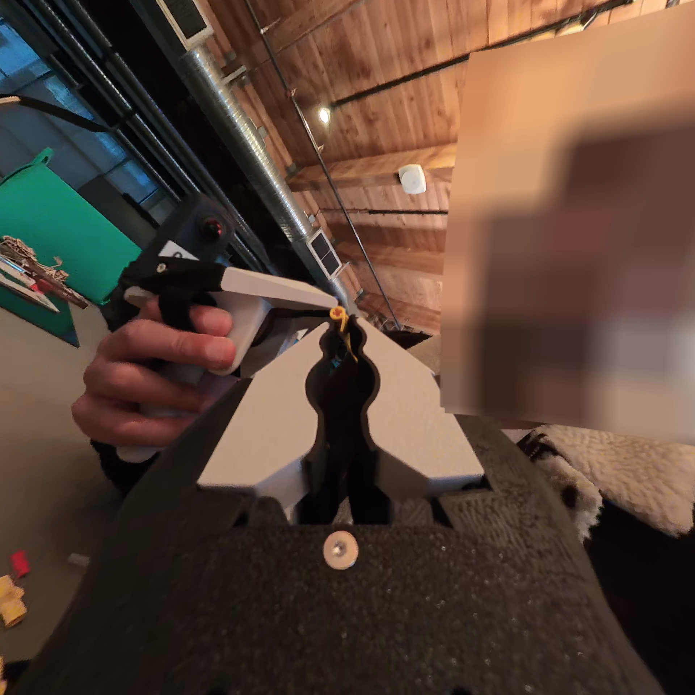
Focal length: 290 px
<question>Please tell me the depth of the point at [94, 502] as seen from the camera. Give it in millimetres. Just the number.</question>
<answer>248</answer>
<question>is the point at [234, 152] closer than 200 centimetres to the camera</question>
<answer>no</answer>
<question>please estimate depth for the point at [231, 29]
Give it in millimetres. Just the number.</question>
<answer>3052</answer>
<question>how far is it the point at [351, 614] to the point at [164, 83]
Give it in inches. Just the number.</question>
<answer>230.2</answer>
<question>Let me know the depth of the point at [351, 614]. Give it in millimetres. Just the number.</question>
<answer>43</answer>
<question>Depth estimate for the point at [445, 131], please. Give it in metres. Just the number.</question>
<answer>2.568</answer>
